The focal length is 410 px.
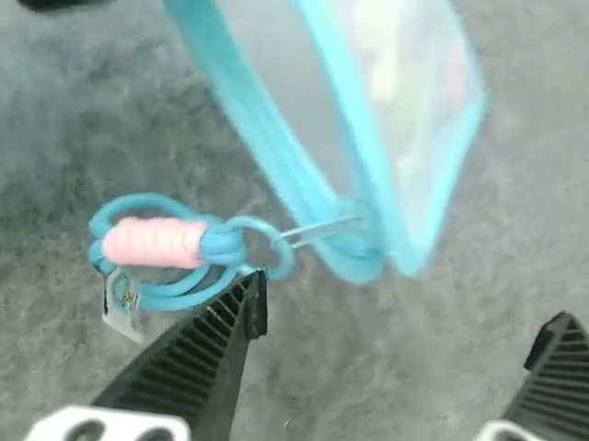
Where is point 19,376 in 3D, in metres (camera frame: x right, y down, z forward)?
(-0.115, 0.063, 0.168)

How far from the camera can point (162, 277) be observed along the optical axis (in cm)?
18.9

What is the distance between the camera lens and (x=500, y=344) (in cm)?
26.3

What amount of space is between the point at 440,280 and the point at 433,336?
0.108 feet

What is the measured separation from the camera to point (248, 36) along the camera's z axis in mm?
210

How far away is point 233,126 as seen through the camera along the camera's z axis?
206mm

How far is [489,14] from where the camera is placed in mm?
276

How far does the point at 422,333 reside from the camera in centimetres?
24.1

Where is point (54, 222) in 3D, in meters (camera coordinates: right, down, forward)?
(-0.104, 0.001, 0.175)

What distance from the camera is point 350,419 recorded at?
8.71 inches

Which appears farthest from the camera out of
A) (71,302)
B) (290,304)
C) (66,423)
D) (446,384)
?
(446,384)

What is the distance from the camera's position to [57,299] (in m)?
0.17

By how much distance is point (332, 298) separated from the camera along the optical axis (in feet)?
0.72

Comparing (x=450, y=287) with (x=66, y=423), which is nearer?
(x=66, y=423)

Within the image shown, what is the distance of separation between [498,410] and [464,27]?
0.24 m

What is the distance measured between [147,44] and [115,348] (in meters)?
0.14

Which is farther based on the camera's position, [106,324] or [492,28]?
[492,28]

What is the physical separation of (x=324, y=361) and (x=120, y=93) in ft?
0.54

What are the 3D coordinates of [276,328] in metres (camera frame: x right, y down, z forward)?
(-0.013, 0.054, 0.209)

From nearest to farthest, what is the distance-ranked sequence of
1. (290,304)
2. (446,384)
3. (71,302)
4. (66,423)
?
(66,423) < (71,302) < (290,304) < (446,384)

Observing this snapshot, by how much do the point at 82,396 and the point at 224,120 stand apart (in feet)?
0.45

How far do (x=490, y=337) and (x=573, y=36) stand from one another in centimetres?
23.1

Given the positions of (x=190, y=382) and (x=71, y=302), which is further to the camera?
(x=71, y=302)
